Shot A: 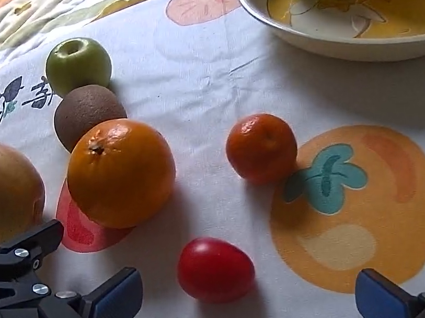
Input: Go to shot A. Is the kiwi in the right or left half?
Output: Left.
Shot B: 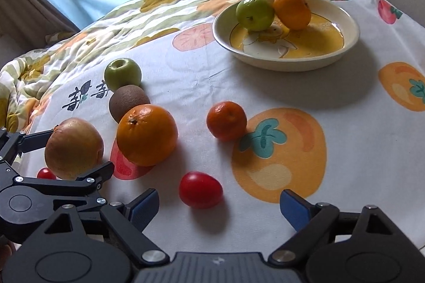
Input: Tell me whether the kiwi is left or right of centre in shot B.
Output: Left.
